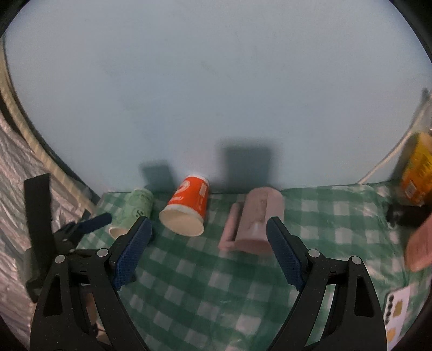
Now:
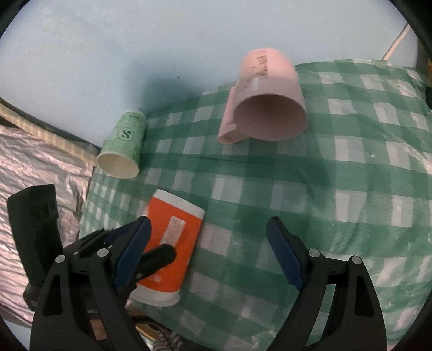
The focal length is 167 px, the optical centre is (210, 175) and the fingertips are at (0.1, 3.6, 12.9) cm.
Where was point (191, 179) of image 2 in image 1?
[193, 268]
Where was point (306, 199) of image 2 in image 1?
[271, 294]
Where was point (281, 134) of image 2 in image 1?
[263, 252]
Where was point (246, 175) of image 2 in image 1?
[234, 274]
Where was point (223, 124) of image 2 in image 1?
[224, 236]
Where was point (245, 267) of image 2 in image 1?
[228, 328]
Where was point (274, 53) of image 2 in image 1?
[273, 196]
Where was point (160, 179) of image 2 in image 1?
[165, 260]
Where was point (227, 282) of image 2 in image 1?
[214, 336]
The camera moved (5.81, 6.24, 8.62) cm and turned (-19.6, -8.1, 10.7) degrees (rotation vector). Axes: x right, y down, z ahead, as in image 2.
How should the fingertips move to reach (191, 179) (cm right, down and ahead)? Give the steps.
In image 1: (193, 268)
Lens distortion: noticeable, but triangulation still works here
Corrected for the turn = (193, 268) rotated by (19.6, 8.1, -10.7) degrees = (228, 203)
Parallax in x = 228 − 191 = 37 px
Pixels from centre = 228 − 210 = 18 px
Depth = (focal length × move right − pixels from centre × move ahead) ÷ parallax = (167 × 5.81 − 18 × 8.62) ÷ 37 = (970.27 − 155.16) ÷ 37 = 815.11 ÷ 37 = 22.0 cm
Right of the camera ≈ -2.4 cm
Down from the camera ≈ 0.4 cm
From the fingertips = (right, down, depth) − fingertips = (-2.4, 0.4, 22.0) − (0.1, 3.6, 12.9) = (-2.5, -3.2, 9.1) cm
Between the fingers? no
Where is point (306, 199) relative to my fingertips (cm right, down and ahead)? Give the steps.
In image 1: (271, 294)
Lens distortion: too large to triangulate
Depth ≈ 13.8 cm
Right of the camera ≈ 9.1 cm
Down from the camera ≈ 2.2 cm
From the fingertips = (right, down, depth) − fingertips = (9.1, 2.2, 13.8) − (0.1, 3.6, 12.9) = (9.0, -1.4, 0.9) cm
Between the fingers? no
